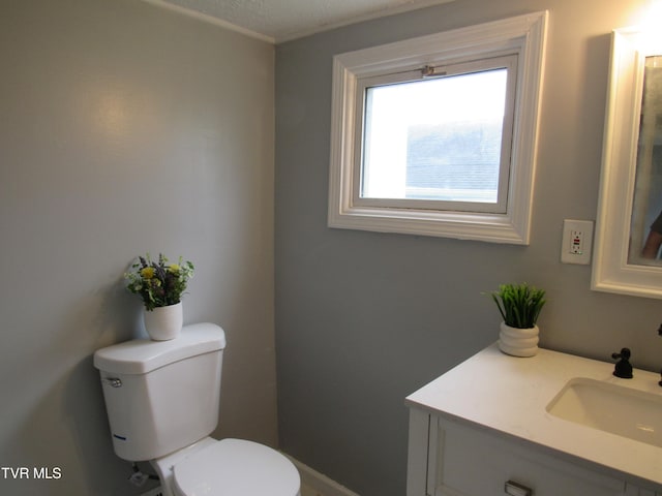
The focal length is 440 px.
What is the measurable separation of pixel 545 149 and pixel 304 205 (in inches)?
39.8

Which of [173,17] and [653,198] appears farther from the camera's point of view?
[173,17]

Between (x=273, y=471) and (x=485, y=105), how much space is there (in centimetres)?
141

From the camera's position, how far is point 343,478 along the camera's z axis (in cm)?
195

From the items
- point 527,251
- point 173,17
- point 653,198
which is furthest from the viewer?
point 173,17

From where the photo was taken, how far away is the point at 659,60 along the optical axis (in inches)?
45.0

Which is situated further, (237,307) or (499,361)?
(237,307)

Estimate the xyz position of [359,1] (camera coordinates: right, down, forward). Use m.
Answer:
(0.10, -0.87, 1.56)

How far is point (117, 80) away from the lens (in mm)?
1537

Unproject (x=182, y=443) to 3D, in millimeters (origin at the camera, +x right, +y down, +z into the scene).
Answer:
(-534, 705, 1601)

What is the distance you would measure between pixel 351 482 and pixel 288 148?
4.91 ft

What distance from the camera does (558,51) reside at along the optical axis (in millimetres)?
1291

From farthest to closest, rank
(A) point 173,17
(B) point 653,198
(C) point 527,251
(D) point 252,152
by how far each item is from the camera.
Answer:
(D) point 252,152 > (A) point 173,17 > (C) point 527,251 > (B) point 653,198

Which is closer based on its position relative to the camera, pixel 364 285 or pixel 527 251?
pixel 527 251

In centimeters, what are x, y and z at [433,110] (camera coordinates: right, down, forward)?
(39, -52, 167)

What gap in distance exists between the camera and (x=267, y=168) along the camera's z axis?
207 centimetres

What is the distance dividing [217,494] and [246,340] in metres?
0.80

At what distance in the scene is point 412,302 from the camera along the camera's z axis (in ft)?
5.45

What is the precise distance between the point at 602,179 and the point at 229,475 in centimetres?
141

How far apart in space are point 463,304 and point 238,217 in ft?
3.37

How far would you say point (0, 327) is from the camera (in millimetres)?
1347

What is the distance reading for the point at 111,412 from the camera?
4.93 ft

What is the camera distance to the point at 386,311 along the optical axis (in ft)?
5.71
